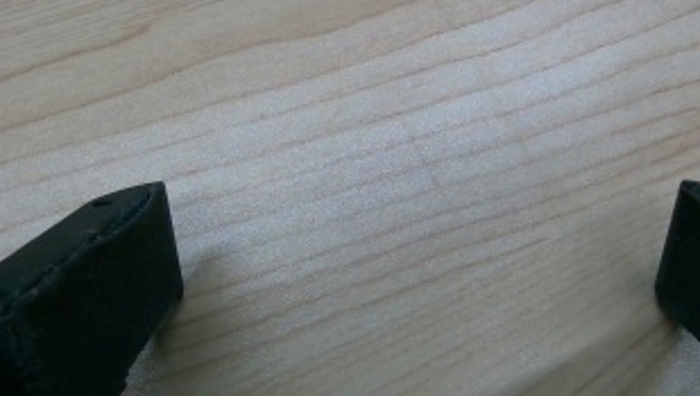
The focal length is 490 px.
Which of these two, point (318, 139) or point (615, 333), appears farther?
point (318, 139)

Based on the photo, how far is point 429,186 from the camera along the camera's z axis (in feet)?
0.347

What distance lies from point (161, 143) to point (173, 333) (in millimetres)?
43

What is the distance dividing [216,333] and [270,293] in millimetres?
13

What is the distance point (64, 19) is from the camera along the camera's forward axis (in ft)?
0.426

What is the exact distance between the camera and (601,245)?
9.8 cm

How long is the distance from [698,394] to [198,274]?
99 mm

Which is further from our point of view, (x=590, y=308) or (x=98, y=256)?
(x=590, y=308)

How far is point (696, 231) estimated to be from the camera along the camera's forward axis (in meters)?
0.073

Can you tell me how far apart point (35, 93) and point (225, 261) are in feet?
0.210

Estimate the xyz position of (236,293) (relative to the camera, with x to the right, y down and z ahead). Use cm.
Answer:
(-2.2, 1.9, 9.9)

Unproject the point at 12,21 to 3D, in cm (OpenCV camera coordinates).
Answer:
(-8.4, -4.4, 13.0)

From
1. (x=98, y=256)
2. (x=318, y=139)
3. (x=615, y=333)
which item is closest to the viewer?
(x=98, y=256)

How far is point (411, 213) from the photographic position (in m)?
0.103

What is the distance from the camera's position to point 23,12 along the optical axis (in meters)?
0.131

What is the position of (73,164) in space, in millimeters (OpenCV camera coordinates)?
(-61, -7, 113)

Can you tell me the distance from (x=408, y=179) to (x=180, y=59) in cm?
6.4

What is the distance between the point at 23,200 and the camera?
110 mm

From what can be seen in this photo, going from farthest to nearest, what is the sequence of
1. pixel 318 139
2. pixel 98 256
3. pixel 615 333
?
pixel 318 139
pixel 615 333
pixel 98 256

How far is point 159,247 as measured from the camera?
0.268 ft

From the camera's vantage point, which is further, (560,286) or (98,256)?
(560,286)

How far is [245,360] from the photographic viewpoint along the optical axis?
93 millimetres

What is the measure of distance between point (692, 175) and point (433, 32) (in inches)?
2.70
